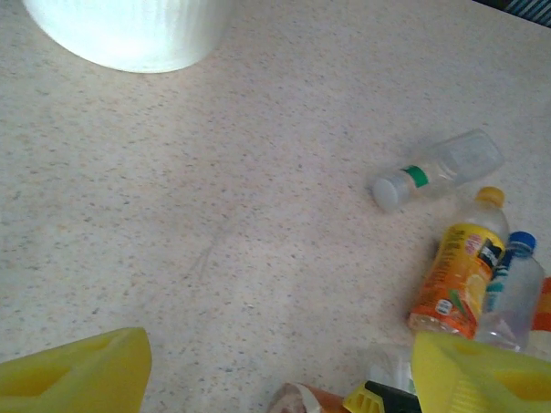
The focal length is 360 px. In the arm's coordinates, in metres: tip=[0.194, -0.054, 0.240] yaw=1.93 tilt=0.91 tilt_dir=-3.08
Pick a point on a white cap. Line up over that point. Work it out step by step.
White cap: at (390, 191)
Going straight down, the gripper lands at: (183, 355)
Offset right in the picture ≈ 0.199 m
Offset up in the picture ≈ 0.169 m
Picture right, in the arm's axes = (cos(yaw), sin(yaw)) = (cos(1.93), sin(1.93)) = (-0.352, 0.936)
Picture up, in the arm's axes = (-sin(yaw), cos(yaw)) = (-0.936, -0.352)
Move = offset right * picture right + offset up * picture up = 0.199 * (-0.352, 0.936) + 0.169 * (-0.936, -0.352) = (-0.228, 0.127) m
Goal = tip + move = (0.194, -0.054) + (-0.228, 0.127) = (-0.034, 0.073) m
Distance to move = sqrt((-0.228)^2 + 0.127^2) = 0.261 m
Lined up before moving (within 0.02 m)? 0.261 >= 0.02, so no
